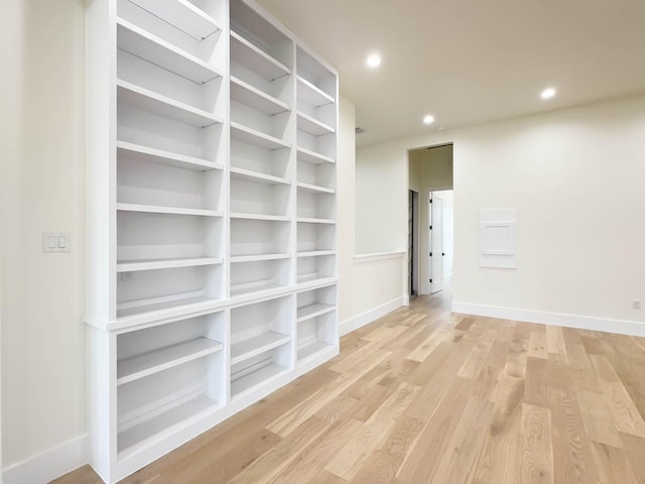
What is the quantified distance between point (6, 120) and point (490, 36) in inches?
135

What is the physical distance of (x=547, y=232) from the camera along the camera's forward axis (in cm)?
441

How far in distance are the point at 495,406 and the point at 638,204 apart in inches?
138

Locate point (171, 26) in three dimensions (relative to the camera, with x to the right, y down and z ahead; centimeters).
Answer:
(-99, -141, 207)

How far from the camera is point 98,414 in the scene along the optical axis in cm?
166

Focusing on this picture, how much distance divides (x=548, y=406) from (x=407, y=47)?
3165mm

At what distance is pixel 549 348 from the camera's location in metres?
3.48

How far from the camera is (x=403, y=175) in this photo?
550 cm

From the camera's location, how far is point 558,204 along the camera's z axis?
14.2 ft

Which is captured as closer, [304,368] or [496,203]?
[304,368]

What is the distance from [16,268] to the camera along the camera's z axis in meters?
1.53

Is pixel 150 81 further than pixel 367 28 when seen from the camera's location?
No

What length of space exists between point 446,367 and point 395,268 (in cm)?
238

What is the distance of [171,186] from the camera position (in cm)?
210

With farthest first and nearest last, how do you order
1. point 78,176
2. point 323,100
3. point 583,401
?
point 323,100 → point 583,401 → point 78,176

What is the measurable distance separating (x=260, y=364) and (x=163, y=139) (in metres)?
1.92

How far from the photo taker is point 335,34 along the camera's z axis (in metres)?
2.75

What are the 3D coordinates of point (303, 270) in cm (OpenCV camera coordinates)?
(-20, 30, 331)

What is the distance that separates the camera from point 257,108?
267 centimetres

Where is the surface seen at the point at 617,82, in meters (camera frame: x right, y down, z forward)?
(3.31, -1.80, 3.55)

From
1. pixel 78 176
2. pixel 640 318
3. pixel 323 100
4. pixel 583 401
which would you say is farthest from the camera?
pixel 640 318

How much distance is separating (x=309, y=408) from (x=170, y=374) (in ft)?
3.25
